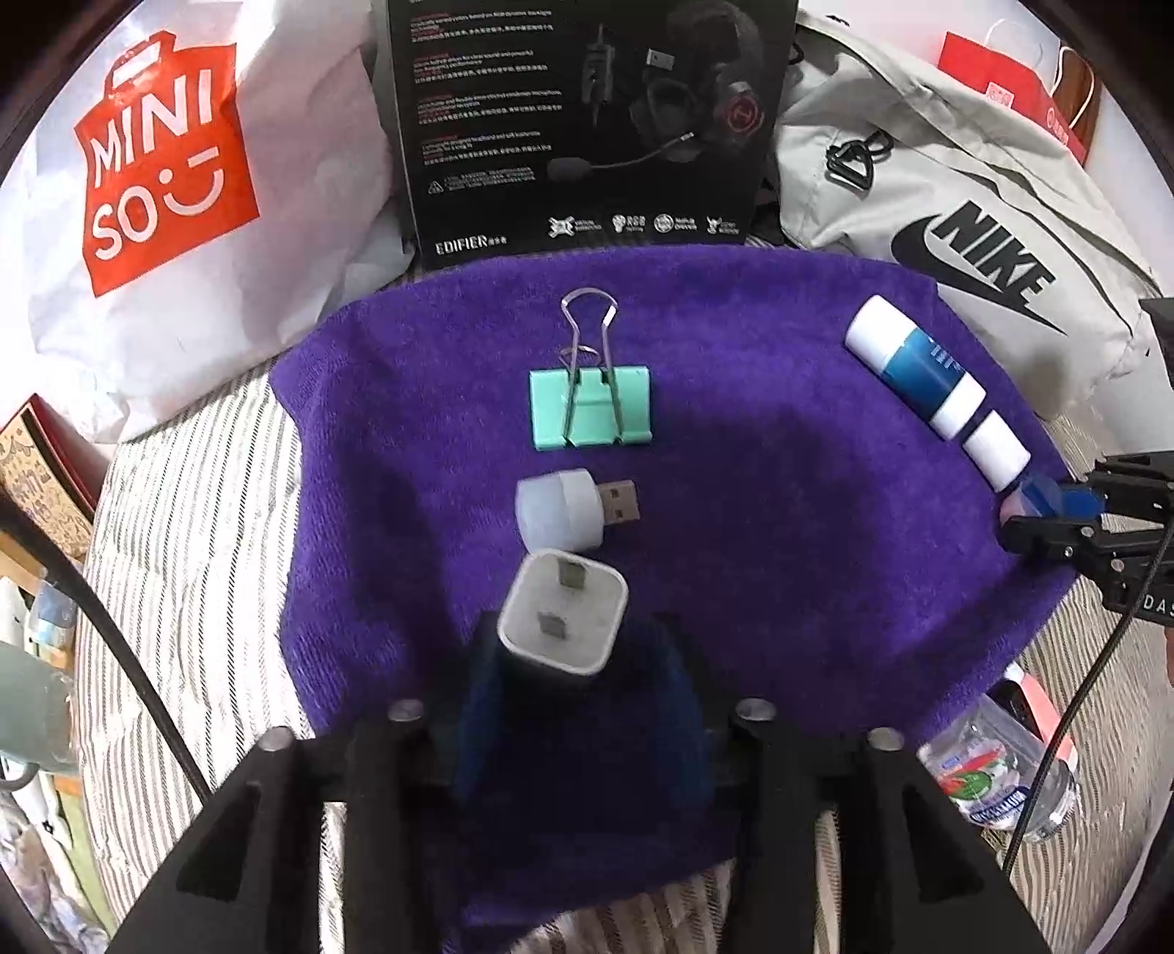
Can you estimate how wide the white plug adapter at (564, 607) actually is?
Answer:
1.1 in
